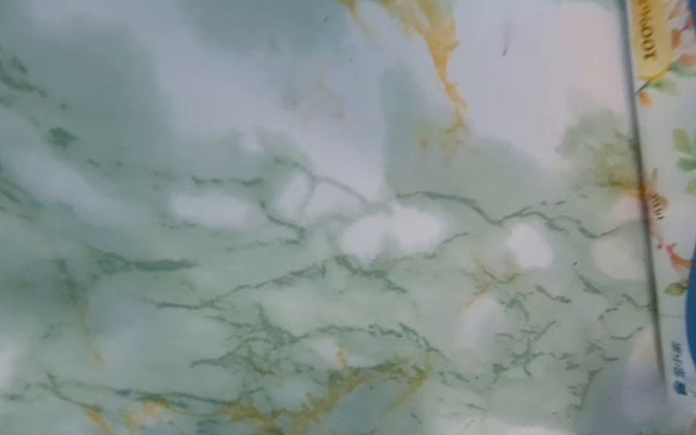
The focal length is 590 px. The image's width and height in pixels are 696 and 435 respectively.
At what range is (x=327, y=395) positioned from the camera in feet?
0.50

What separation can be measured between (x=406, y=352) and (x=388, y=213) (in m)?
0.04

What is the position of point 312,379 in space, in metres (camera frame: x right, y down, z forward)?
(-0.008, 0.040, 0.150)

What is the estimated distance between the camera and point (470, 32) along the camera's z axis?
16.3cm

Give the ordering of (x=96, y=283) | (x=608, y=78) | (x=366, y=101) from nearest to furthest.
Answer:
(x=96, y=283) < (x=366, y=101) < (x=608, y=78)

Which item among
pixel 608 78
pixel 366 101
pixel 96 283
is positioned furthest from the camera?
pixel 608 78

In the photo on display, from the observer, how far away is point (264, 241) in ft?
0.47

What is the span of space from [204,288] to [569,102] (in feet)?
0.38

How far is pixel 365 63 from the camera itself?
0.499 ft

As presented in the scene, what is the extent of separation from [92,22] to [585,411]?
0.570ft

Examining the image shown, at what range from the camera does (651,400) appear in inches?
7.86

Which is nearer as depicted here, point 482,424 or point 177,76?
point 177,76

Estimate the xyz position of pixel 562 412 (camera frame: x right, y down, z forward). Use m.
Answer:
(0.072, 0.060, 0.184)

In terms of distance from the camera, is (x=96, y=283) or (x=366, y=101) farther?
(x=366, y=101)

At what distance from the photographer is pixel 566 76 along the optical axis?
177mm

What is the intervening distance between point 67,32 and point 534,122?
0.392 feet

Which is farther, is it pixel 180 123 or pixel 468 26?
pixel 468 26

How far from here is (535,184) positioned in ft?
0.57

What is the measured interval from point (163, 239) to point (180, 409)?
0.123 ft

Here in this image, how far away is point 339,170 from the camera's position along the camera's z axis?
151 millimetres

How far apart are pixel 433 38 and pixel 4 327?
118 millimetres

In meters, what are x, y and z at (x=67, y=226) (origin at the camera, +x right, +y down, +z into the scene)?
(-0.058, 0.002, 0.129)

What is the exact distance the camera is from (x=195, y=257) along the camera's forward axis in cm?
13.9
